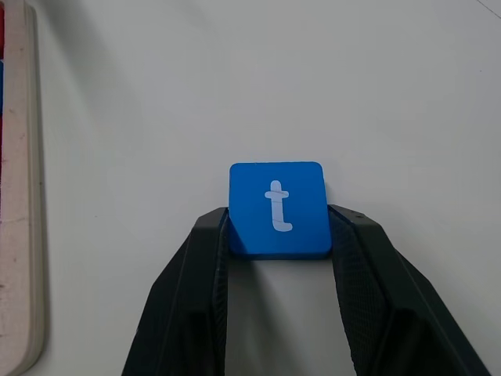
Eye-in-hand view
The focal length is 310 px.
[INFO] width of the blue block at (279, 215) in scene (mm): 30
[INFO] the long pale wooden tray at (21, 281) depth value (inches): 3.7
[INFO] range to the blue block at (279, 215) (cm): 9.6
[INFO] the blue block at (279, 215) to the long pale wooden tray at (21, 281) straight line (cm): 8.1
